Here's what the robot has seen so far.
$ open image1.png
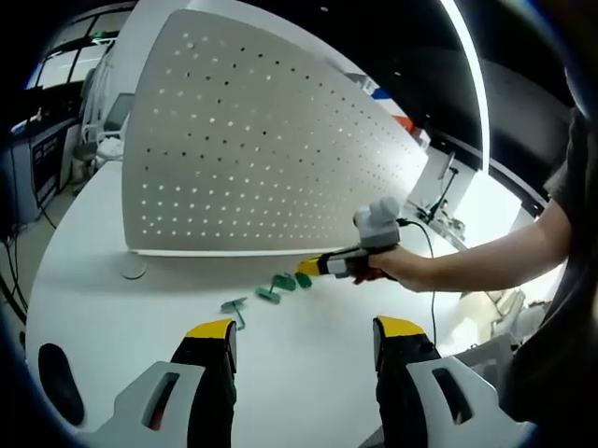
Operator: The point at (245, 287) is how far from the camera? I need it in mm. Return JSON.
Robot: {"answer_mm": 313}
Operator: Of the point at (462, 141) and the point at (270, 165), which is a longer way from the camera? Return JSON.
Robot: {"answer": "point at (462, 141)"}
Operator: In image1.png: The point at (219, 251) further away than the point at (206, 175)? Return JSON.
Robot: {"answer": true}
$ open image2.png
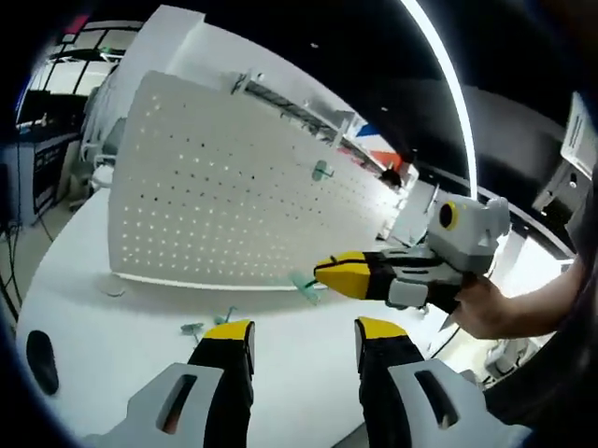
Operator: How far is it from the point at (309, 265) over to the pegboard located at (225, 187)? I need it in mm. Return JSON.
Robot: {"answer_mm": 314}
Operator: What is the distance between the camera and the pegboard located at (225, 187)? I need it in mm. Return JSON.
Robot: {"answer_mm": 315}
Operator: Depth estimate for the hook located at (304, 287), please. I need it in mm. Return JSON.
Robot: {"answer_mm": 179}
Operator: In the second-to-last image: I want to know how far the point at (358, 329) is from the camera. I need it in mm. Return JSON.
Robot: {"answer_mm": 323}
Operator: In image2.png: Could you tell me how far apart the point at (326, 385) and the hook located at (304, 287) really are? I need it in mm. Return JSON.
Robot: {"answer_mm": 253}
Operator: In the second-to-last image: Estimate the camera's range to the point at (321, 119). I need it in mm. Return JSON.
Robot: {"answer_mm": 284}
